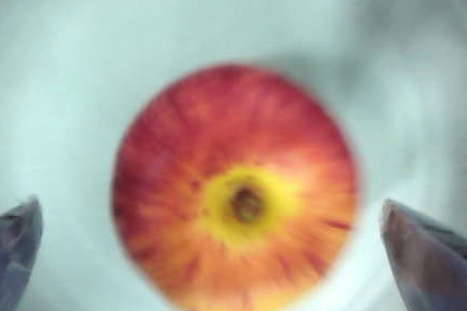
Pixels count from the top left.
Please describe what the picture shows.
The picture shows a slightly blurred red and yellow apple on a pale surface, with the tips of two gripper fingers visible at the left and right edges.
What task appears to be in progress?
The gripper appears to be positioned to grasp or release an apple.
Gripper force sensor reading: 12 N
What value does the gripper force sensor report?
The gripper force sensor reports 12 N.
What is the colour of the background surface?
The background surface is a pale, whitish grey-green.
